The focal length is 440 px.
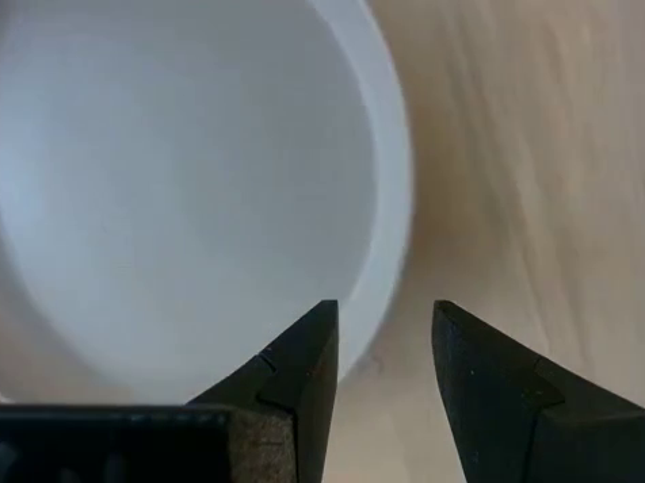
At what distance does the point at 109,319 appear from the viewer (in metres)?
0.172

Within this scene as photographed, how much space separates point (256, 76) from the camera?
14.1cm

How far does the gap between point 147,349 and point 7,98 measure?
0.104 m

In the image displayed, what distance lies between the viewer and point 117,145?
157 millimetres

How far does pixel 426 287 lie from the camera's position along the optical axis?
5.60 inches

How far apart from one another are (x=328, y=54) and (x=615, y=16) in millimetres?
81

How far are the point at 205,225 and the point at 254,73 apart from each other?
53 millimetres

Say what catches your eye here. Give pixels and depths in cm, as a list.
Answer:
- grey-white plate [174,175]: 15.4 cm

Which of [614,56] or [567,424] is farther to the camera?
[614,56]

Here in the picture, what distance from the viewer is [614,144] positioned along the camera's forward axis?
0.397 feet

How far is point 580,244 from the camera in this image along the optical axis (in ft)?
0.421

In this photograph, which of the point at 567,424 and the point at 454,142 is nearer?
the point at 567,424

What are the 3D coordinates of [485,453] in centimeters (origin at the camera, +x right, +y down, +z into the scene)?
(2.8, 3.7, 7.3)

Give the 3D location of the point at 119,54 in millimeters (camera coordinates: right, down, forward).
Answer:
(-67, -63, 151)

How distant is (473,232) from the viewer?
0.135 m

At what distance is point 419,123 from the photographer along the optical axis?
133 mm

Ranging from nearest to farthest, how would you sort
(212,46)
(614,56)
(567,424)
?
1. (567,424)
2. (614,56)
3. (212,46)

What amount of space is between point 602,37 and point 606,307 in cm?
8.0
